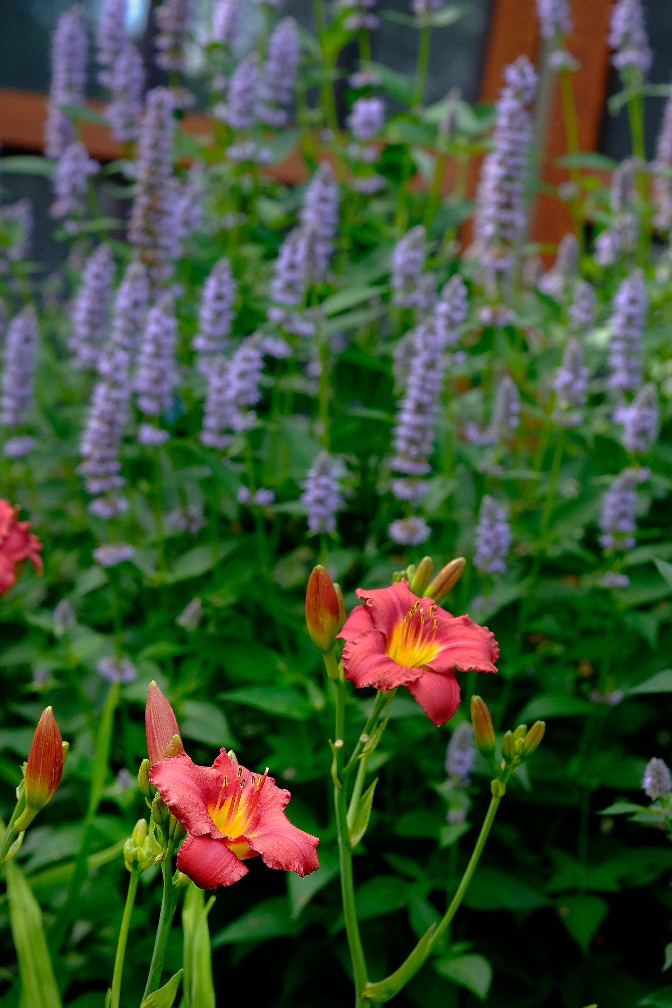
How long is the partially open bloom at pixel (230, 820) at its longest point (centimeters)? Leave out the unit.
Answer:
9.7
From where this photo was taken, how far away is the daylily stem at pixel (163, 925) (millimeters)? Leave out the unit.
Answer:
657
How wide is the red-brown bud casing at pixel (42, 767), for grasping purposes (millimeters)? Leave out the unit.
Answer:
19
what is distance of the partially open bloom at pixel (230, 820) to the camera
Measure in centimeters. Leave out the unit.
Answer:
67.9
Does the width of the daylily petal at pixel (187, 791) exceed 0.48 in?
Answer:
yes
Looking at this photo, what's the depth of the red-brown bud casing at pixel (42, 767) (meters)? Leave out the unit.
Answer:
0.662
